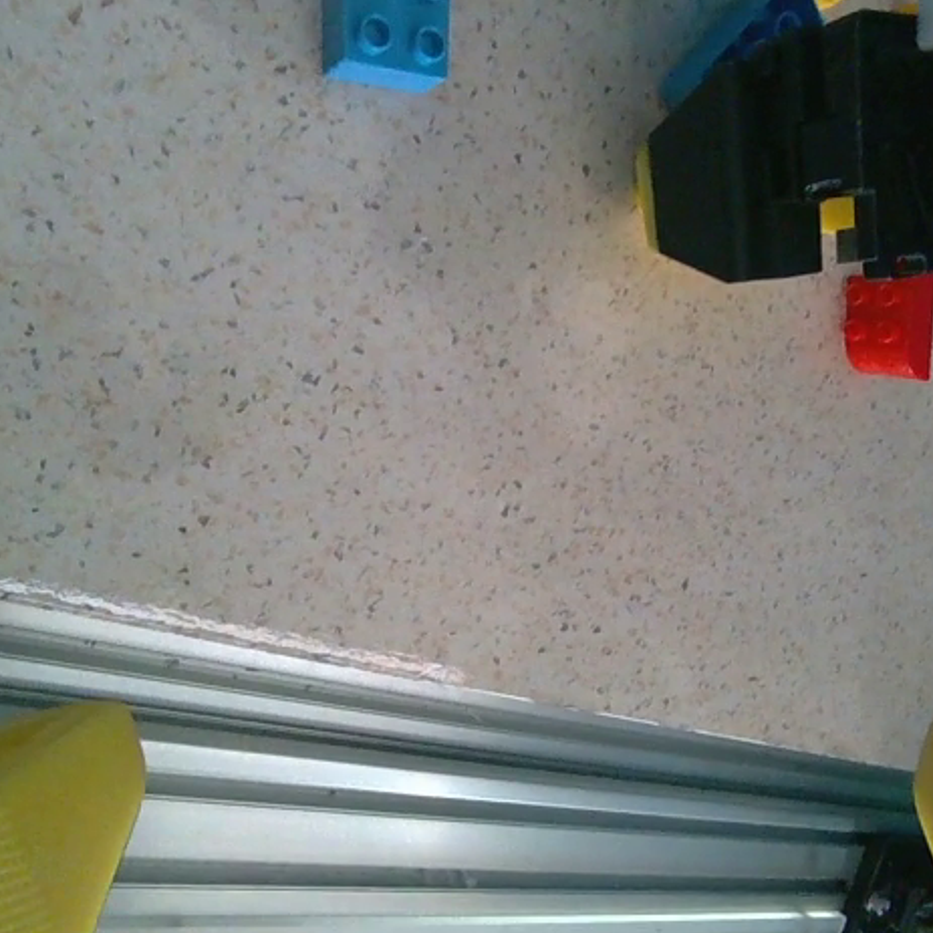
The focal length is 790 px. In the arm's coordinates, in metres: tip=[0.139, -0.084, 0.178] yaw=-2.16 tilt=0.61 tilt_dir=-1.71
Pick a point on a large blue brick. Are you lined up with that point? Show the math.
Large blue brick: pixel (383, 25)
Where the gripper would land if it went straight down: (227, 473)
Error right in the picture ≈ 0.046 m
Error up in the picture ≈ 0.124 m
Picture right, in the arm's axes = (cos(yaw), sin(yaw)) = (cos(-2.16), sin(-2.16)) = (-0.556, -0.831)
Picture up, in the arm's axes = (-sin(yaw), cos(yaw)) = (0.831, -0.556)
Move = error right · picture right + error up · picture up = 0.046 · (-0.556, -0.831) + 0.124 · (0.831, -0.556) = (0.077, -0.107) m
Goal = tip + move = (0.139, -0.084) + (0.077, -0.107) = (0.216, -0.191) m
Length of the move = √(0.077² + (-0.107)²) = 0.132 m
Lined up (within 0.02 m)? 0.132 ≥ 0.02, so no
